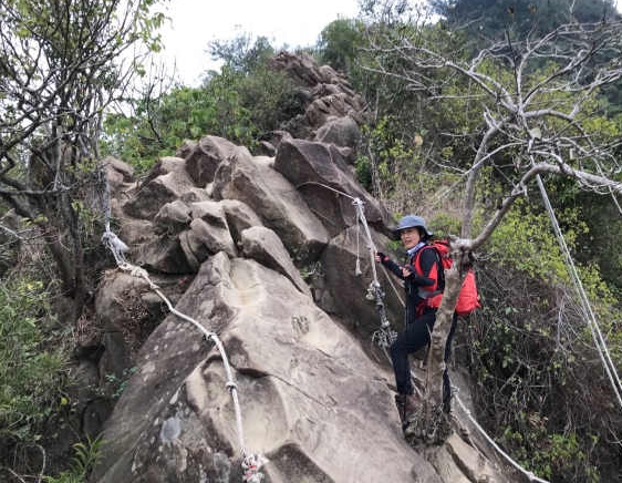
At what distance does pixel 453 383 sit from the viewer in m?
5.86

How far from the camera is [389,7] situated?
11.2 metres

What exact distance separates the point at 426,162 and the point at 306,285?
5325 mm

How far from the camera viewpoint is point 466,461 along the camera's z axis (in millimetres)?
4695

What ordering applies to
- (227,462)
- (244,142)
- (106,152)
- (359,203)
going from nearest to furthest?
(227,462), (359,203), (106,152), (244,142)

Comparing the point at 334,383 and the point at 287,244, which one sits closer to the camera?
the point at 334,383

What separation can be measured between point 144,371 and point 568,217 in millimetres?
7751

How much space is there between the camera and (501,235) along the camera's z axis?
678cm

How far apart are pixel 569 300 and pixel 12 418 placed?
264 inches

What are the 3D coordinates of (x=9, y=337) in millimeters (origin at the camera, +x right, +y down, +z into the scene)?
(-2573, 816, 3875)

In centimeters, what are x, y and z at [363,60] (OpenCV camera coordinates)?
(164, -564, 1439)

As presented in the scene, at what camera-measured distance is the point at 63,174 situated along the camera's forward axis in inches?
218

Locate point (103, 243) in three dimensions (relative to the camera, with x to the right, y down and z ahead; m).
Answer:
(-2.71, 0.02, 5.96)

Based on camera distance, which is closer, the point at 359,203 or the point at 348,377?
the point at 348,377

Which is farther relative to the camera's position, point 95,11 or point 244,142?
point 244,142

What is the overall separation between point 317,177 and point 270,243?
1873mm

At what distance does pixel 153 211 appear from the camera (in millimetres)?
6814

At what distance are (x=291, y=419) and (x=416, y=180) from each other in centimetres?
623

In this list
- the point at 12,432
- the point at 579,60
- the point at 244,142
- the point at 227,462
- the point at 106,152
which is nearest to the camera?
the point at 227,462

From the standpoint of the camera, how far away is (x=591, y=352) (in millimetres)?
6264

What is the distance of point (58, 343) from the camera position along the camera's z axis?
16.7 feet

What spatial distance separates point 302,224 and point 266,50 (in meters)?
23.5

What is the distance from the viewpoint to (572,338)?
6317mm
